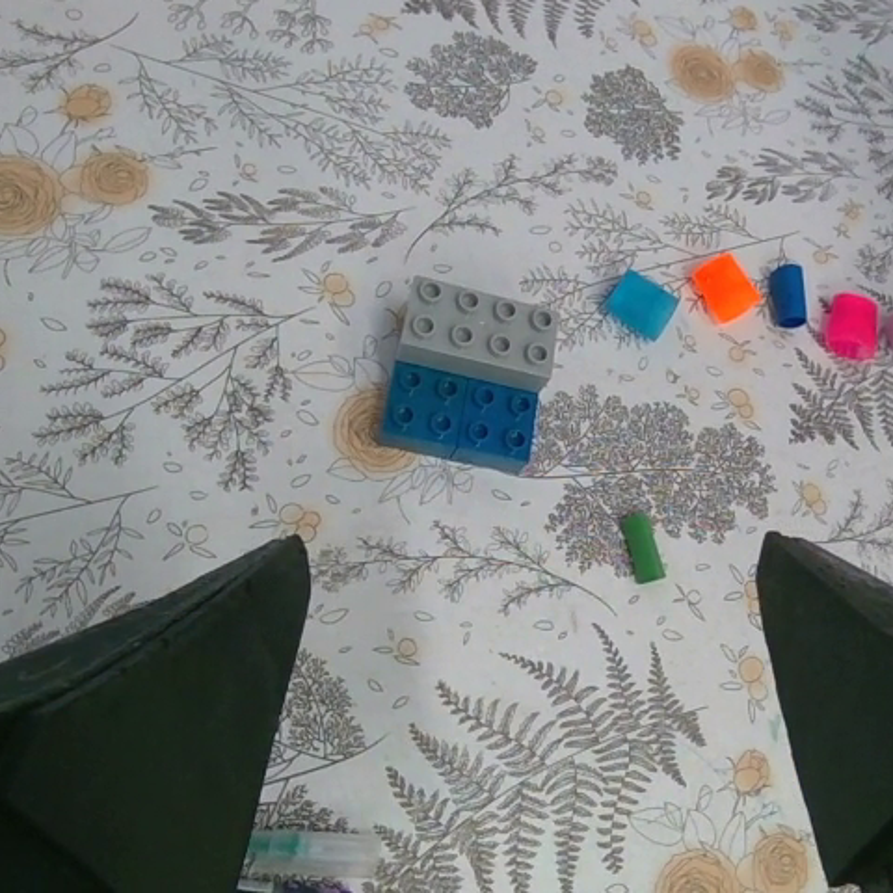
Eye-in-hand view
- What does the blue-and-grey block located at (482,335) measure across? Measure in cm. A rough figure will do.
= 4
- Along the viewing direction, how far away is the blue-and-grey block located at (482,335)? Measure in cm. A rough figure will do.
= 33
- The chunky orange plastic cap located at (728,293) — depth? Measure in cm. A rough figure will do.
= 41
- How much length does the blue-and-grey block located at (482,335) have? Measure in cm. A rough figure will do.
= 6
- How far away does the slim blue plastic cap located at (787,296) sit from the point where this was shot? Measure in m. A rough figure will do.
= 0.42
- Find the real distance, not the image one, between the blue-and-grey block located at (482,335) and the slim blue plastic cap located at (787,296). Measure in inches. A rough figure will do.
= 7
